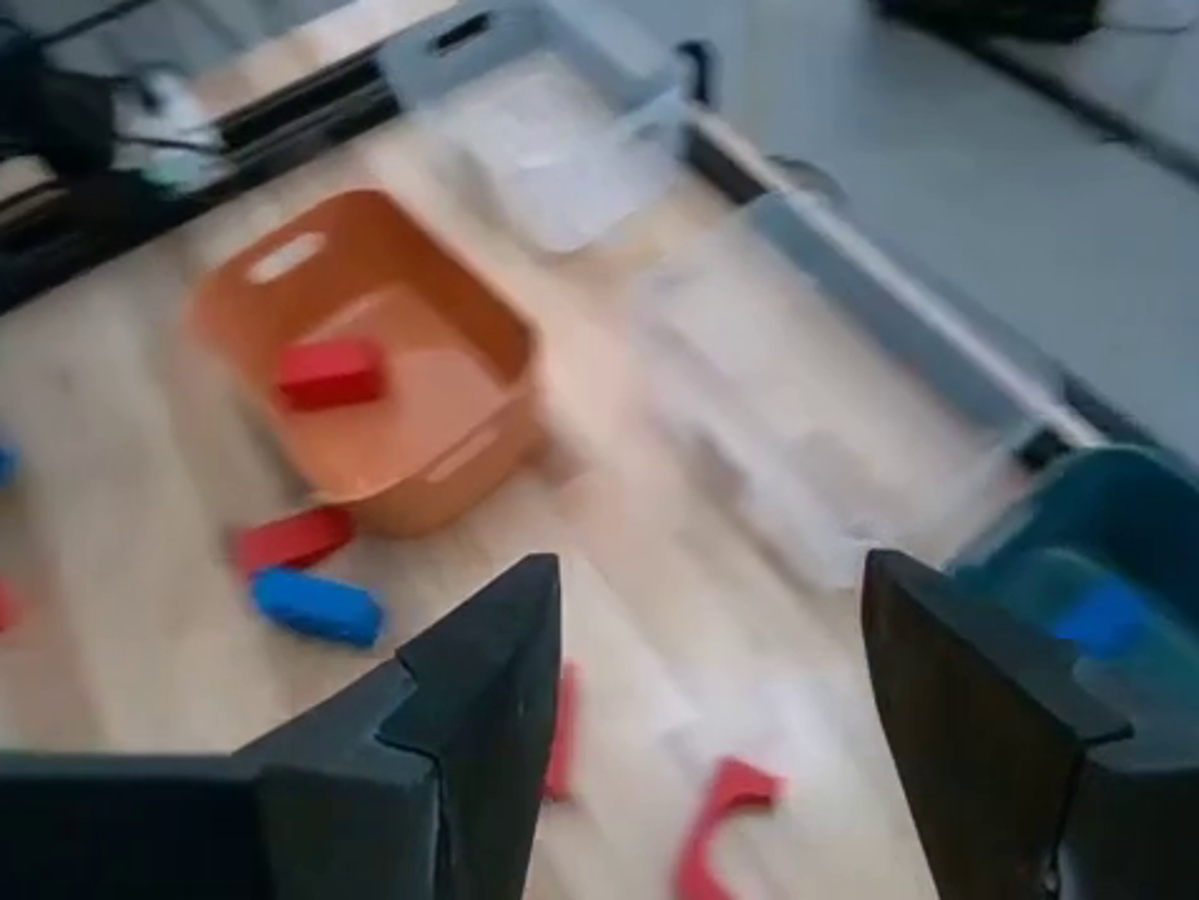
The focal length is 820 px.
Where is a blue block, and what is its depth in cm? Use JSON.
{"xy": [325, 609], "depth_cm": 41.6}
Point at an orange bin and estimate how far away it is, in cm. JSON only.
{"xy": [348, 272], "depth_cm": 54.0}
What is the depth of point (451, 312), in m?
0.528
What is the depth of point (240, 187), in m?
0.633
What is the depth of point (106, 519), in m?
0.495
